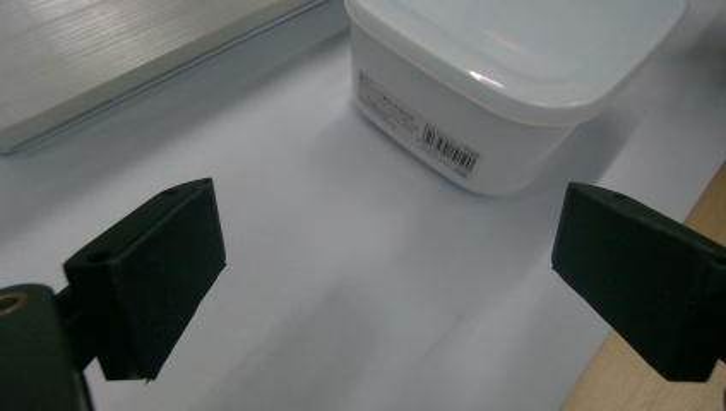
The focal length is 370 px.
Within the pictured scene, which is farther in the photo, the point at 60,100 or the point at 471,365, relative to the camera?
the point at 60,100

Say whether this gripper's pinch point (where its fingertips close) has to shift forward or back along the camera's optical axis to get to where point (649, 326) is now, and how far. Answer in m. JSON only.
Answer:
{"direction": "back", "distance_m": 0.038}

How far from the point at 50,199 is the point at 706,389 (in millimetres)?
285

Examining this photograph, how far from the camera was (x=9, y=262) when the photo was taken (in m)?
0.15

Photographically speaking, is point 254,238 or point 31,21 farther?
point 31,21

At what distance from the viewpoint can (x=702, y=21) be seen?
0.27 m

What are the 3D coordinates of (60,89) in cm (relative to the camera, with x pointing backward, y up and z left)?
(-17.7, 5.6, 14.5)

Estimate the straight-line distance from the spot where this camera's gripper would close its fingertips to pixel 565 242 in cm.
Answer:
5.0

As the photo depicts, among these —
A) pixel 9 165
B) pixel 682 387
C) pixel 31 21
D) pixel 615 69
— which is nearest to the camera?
pixel 615 69

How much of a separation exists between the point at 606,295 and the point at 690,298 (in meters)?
0.02

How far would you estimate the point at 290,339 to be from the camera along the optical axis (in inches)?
5.43

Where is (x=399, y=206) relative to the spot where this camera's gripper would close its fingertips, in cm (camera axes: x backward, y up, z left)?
(-6.4, -0.5, -1.2)

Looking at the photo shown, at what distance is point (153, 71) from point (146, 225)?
15.7 centimetres

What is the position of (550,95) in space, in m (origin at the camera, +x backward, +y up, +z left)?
(-0.117, 0.035, -0.059)

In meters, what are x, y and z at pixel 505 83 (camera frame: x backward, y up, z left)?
(-0.119, 0.040, -0.046)

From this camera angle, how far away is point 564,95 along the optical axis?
118mm

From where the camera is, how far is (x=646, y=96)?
0.22 meters

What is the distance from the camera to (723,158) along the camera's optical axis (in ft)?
0.66

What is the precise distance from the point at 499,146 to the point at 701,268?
0.294ft

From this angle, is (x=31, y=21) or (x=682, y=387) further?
(x=31, y=21)

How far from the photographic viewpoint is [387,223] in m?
0.17

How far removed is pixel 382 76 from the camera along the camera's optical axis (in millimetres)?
158

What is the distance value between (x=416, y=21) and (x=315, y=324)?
0.389 ft

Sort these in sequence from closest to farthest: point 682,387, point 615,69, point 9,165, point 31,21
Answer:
point 615,69 < point 682,387 < point 9,165 < point 31,21

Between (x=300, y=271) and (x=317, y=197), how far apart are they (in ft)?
0.12

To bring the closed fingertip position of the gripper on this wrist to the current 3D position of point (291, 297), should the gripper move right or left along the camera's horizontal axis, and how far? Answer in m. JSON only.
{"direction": "left", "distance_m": 0.033}

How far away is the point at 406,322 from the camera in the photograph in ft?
0.47
